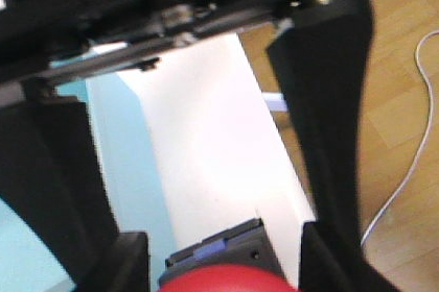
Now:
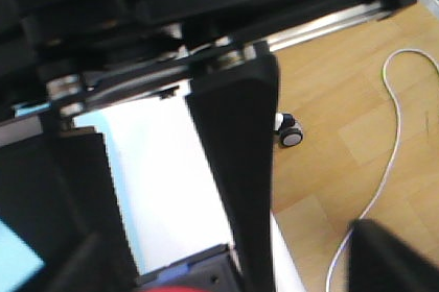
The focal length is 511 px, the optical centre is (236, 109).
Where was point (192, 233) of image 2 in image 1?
[223, 210]
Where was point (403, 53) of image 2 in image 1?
[438, 35]
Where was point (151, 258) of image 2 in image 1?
[182, 234]
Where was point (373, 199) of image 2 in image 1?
[403, 183]
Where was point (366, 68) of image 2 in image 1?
[398, 50]
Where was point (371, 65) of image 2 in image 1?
[404, 46]
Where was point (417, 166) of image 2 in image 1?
out of view
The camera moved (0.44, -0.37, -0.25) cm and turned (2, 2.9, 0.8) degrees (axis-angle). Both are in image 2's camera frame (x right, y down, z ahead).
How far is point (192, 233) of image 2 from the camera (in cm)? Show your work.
In image 1: (223, 210)
Lens distortion: small
Without the rotation = (223, 210) rotated by (-2, -2.9, -0.8) degrees = (198, 229)
Shift in x = 198 - 192 = 6 px, too small to triangulate
Depth by eye ≈ 41.4 cm
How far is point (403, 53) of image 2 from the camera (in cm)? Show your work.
In image 1: (438, 35)
Lens distortion: small
Without the rotation = (438, 35) rotated by (-2, -2.9, -0.8) degrees = (407, 52)
Shift in x = 407 - 403 = 4 px, too small to triangulate
Depth by eye ≈ 113.0 cm
